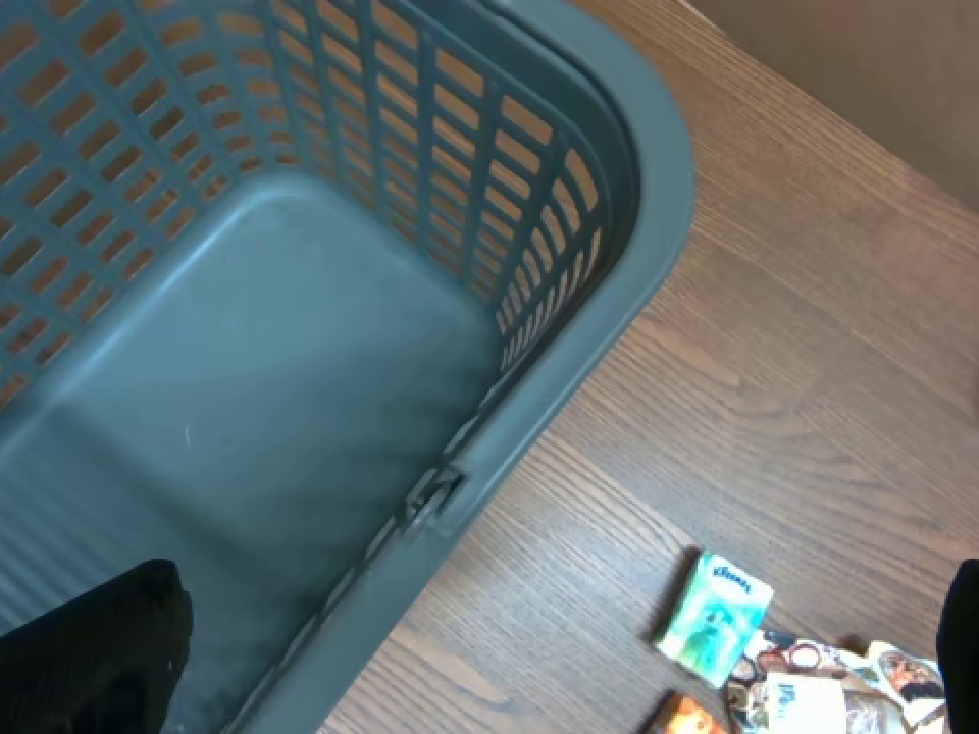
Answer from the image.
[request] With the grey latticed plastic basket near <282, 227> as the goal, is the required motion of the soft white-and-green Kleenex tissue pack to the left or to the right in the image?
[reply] left
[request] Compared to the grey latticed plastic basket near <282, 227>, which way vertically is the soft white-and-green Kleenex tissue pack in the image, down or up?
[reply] down
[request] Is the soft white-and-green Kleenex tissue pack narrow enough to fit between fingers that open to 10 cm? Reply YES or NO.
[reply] YES
